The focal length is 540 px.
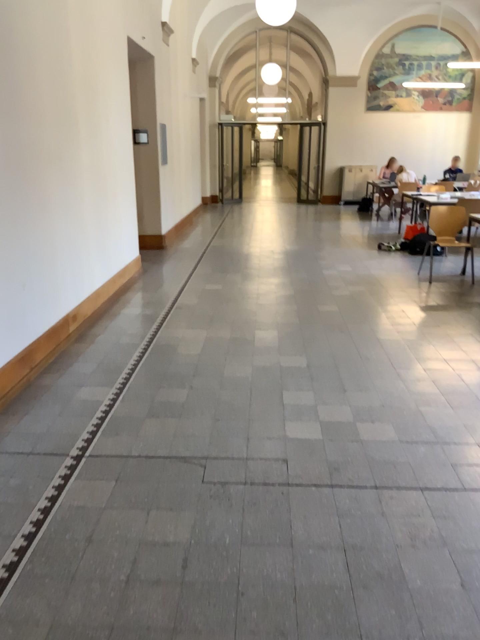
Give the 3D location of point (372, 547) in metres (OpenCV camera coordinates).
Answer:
(0.52, 0.91, 2.09)

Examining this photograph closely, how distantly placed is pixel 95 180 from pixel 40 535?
357 centimetres

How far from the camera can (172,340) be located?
4.32m

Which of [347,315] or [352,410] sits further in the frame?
[347,315]

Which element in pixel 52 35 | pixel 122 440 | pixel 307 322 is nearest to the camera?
pixel 122 440

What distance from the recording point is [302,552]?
81.1 inches

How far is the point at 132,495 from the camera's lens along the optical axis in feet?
7.86

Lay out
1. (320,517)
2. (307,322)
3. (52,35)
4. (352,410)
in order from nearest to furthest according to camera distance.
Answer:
(320,517)
(352,410)
(52,35)
(307,322)

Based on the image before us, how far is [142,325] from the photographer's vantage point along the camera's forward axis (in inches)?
182

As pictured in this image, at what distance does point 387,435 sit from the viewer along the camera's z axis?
290cm

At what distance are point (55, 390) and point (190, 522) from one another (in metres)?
1.60

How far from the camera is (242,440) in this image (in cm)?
287

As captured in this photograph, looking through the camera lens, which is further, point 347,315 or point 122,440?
point 347,315

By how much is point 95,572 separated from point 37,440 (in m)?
1.08

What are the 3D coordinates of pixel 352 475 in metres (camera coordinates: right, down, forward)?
(0.54, 0.77, 2.55)

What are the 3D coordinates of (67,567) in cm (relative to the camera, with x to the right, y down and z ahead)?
(-63, 94, 198)

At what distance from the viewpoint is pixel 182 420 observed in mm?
3078

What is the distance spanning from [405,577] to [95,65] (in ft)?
16.0

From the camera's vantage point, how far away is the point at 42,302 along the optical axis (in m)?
3.76

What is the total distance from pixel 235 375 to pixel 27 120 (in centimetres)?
216

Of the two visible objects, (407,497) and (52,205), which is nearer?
(407,497)

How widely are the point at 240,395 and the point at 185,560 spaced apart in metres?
1.46

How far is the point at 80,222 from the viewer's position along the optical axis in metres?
4.52
